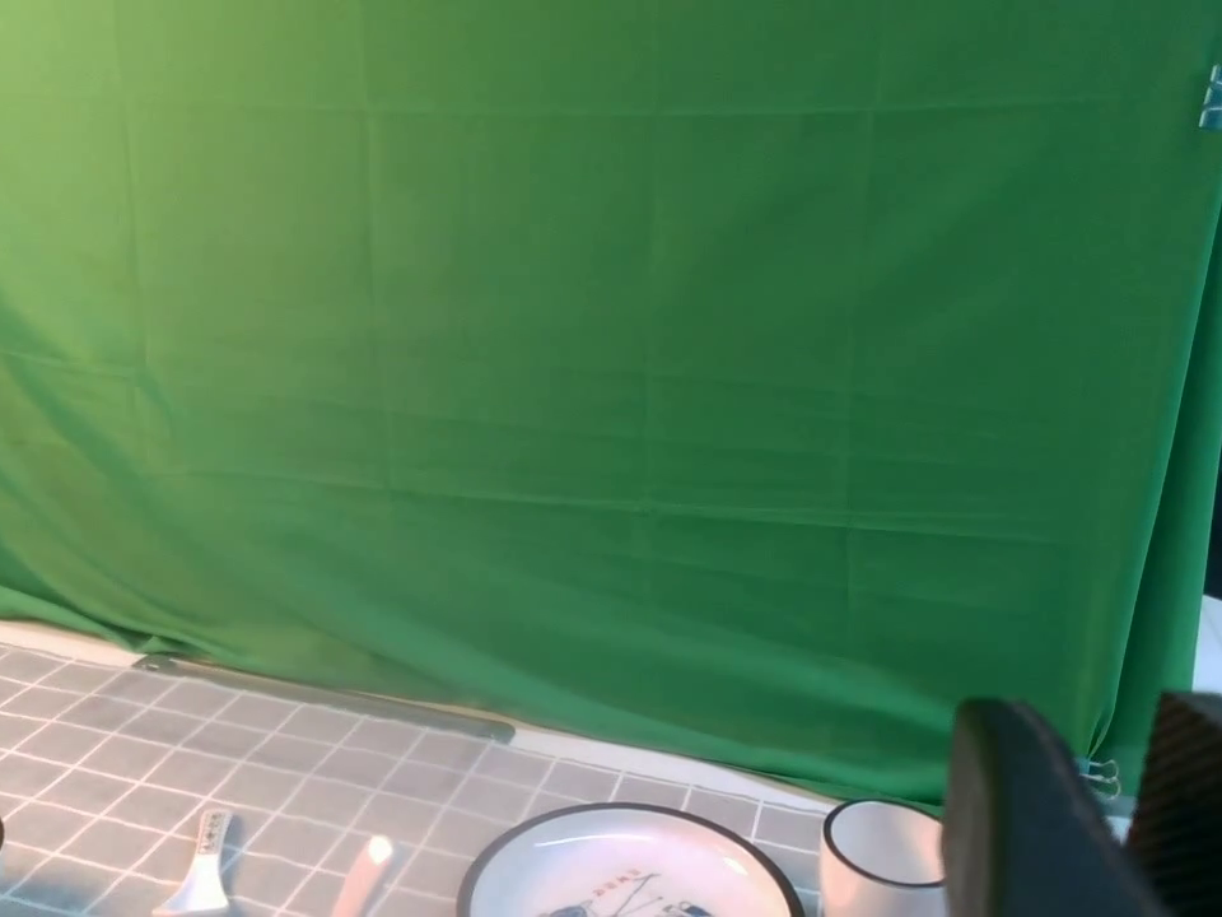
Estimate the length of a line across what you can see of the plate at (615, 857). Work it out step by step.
Actual size ≈ 17.0 cm
Edges: (476, 860), (768, 860)
Size in pixels = 768 - 476 = 292 px
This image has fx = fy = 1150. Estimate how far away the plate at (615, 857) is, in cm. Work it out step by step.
Depth = focal length * actual size / size in pixels = 1150 * 17.0 / 292 = 67.0 cm
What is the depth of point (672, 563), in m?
0.784
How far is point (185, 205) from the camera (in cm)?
78.5
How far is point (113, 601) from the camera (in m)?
0.903
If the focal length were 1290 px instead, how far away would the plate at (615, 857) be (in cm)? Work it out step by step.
Depth = focal length * actual size / size in pixels = 1290 * 17.0 / 292 = 75.1 cm
